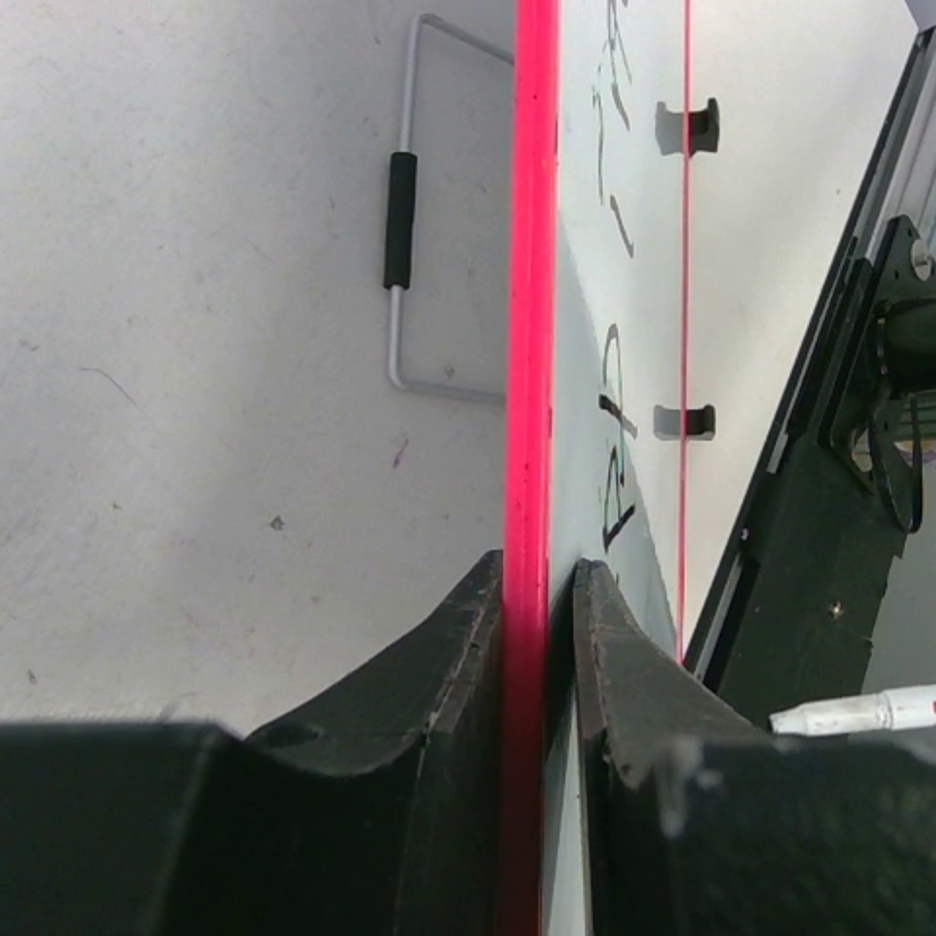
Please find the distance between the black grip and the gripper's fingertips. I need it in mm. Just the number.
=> 238
